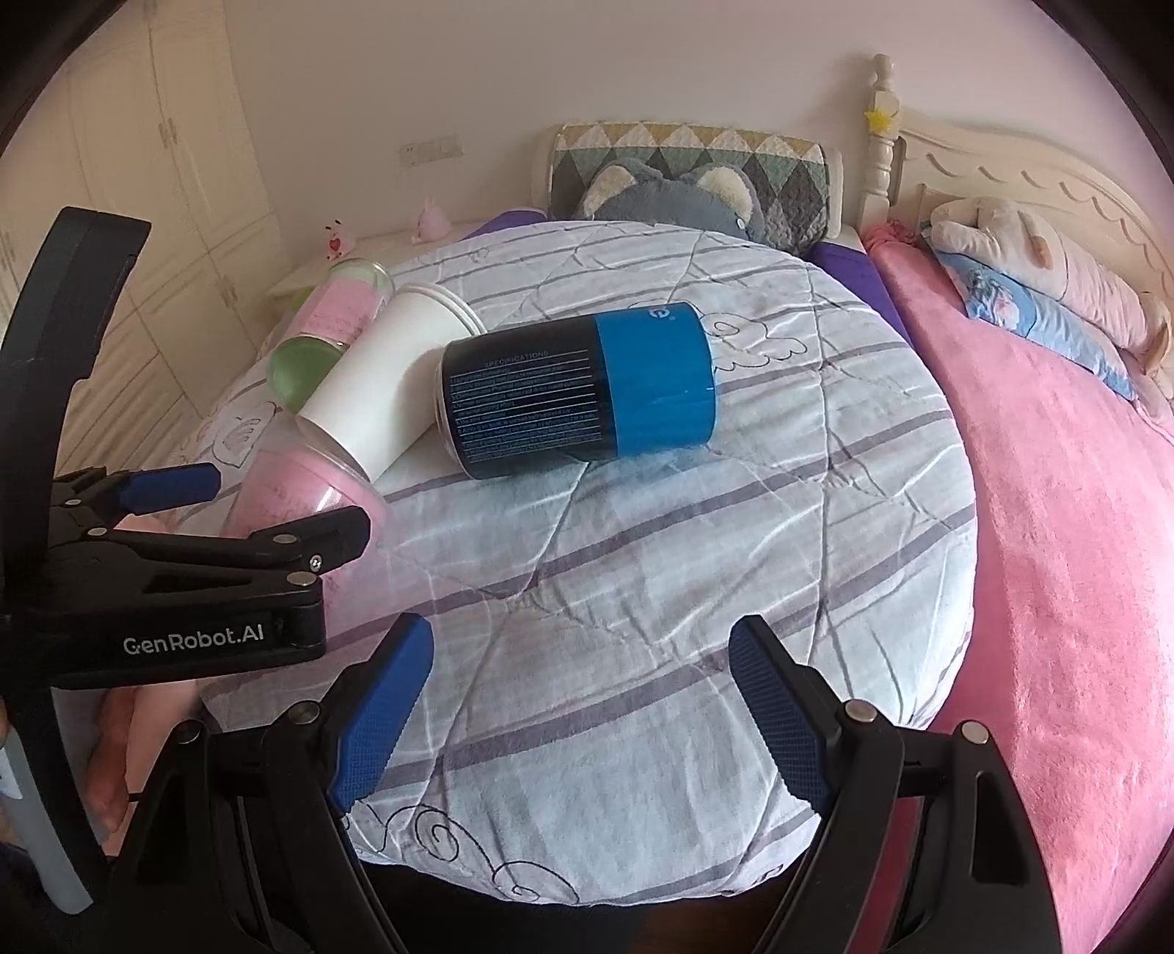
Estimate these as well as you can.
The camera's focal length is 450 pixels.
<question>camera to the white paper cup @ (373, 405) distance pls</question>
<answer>Approx. 18.7 cm</answer>
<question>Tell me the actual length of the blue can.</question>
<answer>Approx. 10.9 cm</answer>
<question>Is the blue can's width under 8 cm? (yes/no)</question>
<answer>Yes</answer>
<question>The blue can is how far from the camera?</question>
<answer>Approx. 16.7 cm</answer>
